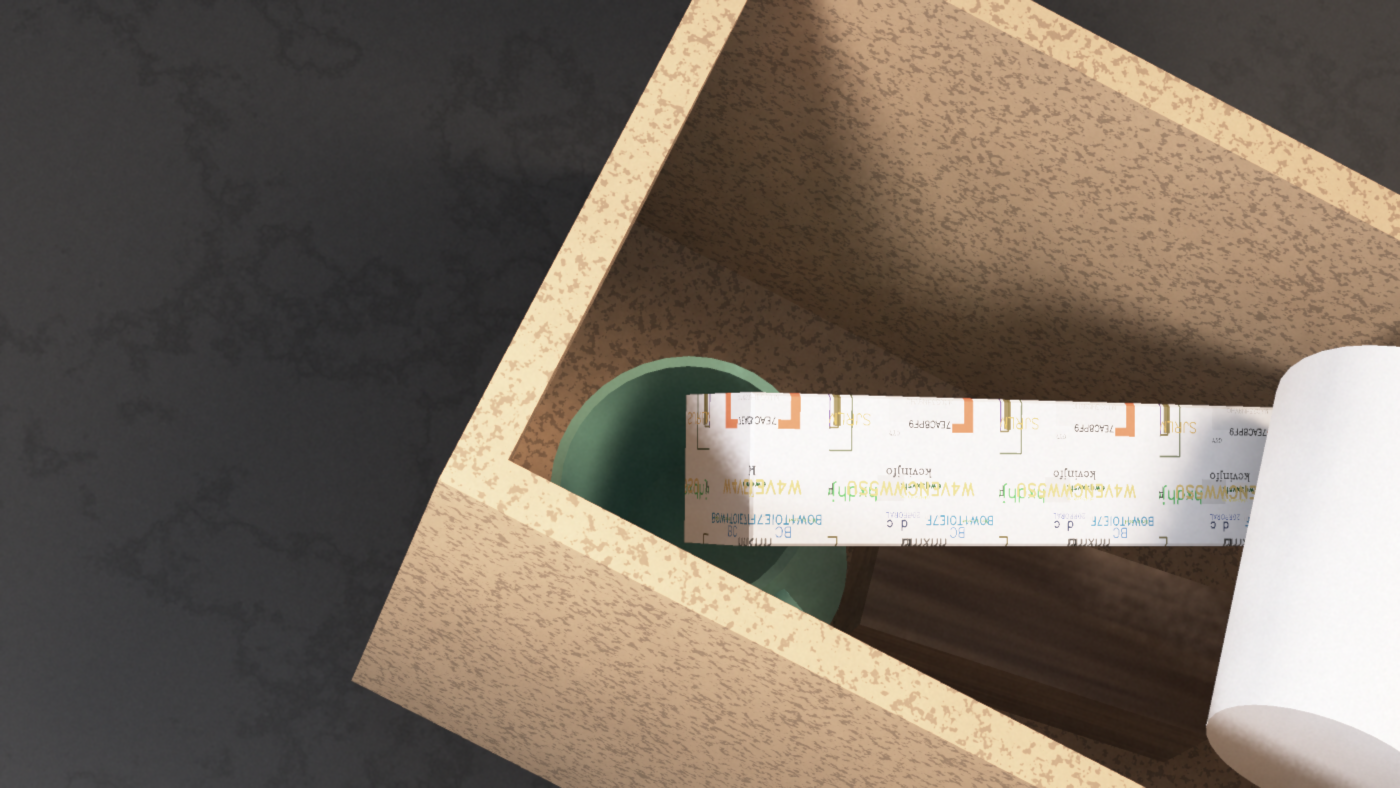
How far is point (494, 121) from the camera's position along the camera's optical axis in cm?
95.2

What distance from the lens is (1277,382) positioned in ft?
2.802

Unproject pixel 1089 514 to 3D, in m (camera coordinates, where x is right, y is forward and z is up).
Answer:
(0.110, 0.779, -0.034)

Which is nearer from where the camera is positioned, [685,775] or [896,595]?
[685,775]

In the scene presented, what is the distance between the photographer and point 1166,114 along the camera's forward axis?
2.471 feet

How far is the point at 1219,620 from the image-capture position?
90.2 centimetres

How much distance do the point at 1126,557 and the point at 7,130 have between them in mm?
402

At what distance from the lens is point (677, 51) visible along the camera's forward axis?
0.727 m

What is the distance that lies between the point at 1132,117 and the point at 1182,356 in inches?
5.02

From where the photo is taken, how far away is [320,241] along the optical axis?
924 millimetres

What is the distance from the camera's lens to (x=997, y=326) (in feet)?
2.958

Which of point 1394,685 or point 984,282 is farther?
point 984,282

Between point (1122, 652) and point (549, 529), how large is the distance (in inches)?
10.99

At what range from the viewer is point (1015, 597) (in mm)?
889

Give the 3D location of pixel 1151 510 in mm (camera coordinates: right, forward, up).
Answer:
(129, 789, -33)

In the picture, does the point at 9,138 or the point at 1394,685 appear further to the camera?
the point at 9,138

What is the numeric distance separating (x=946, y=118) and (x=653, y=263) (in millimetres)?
170
